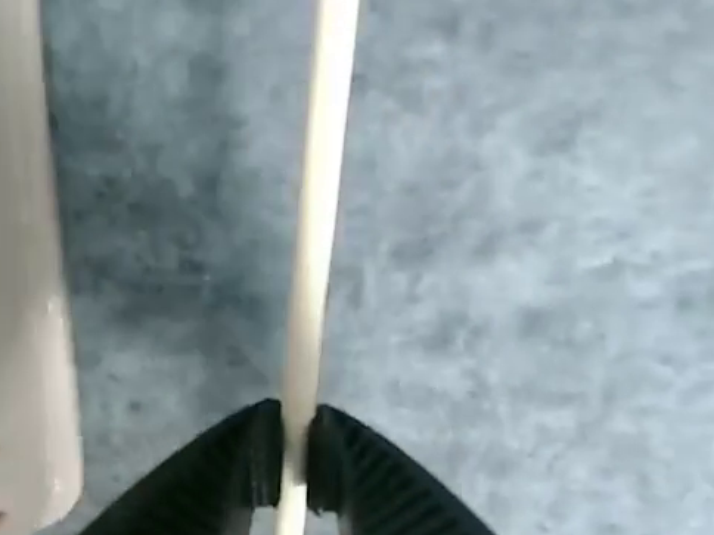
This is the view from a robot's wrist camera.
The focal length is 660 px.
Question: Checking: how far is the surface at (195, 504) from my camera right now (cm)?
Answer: about 9.5 centimeters

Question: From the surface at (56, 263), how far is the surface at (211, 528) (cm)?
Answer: about 7.4 centimeters

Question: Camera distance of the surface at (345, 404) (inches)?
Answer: about 5.9 inches

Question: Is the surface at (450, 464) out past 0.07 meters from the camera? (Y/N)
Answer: Y

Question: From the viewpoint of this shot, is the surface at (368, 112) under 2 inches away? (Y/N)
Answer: N

